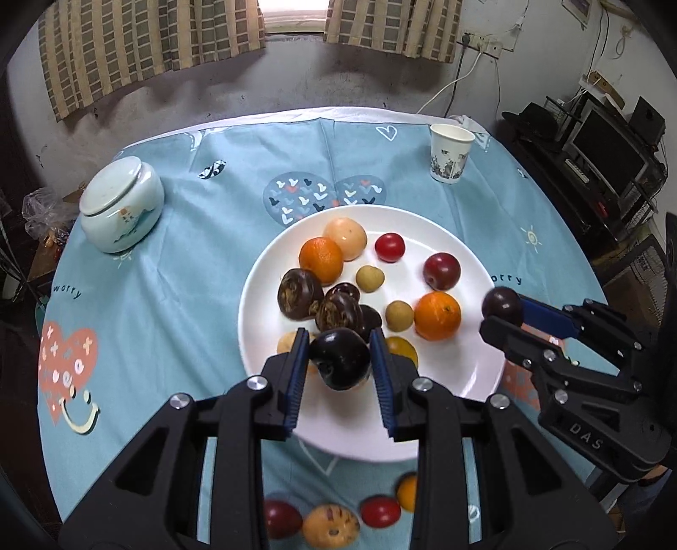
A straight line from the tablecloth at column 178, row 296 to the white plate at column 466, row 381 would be 11.9 in long.
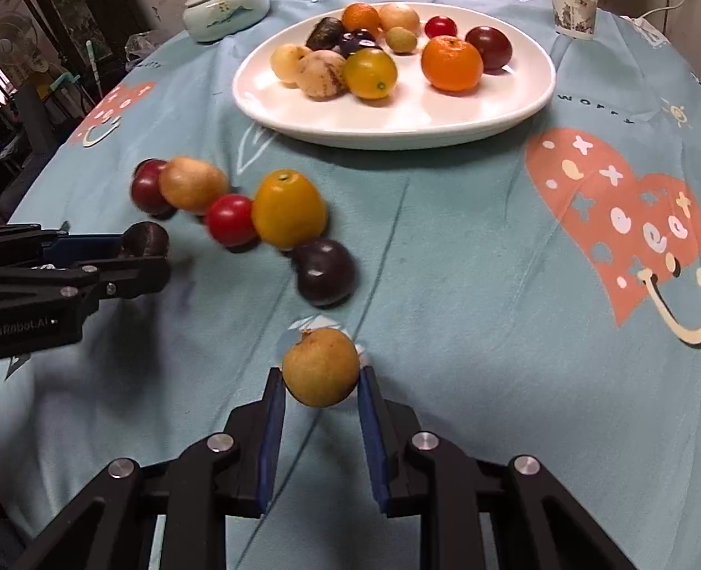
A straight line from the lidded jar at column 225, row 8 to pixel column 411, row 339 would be 19.3 in long.
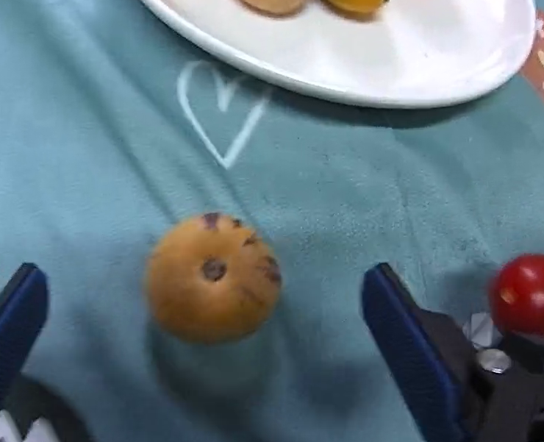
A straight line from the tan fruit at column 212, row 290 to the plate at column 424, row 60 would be 6.3 in long.
